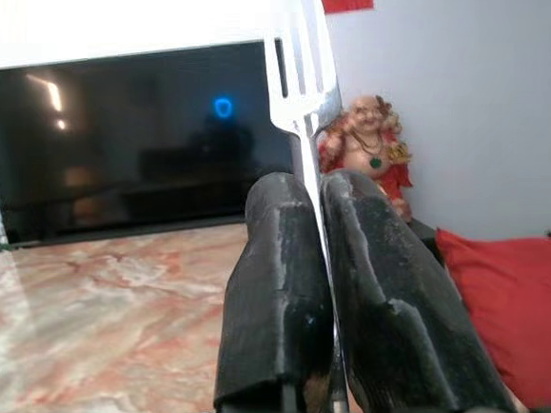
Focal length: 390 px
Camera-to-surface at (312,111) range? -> around 11.5 centimetres
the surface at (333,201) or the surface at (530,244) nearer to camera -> the surface at (333,201)
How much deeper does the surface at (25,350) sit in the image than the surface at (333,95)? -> around 36.3 centimetres
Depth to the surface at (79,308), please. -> around 58.6 centimetres
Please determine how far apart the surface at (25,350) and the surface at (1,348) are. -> around 4.1 centimetres
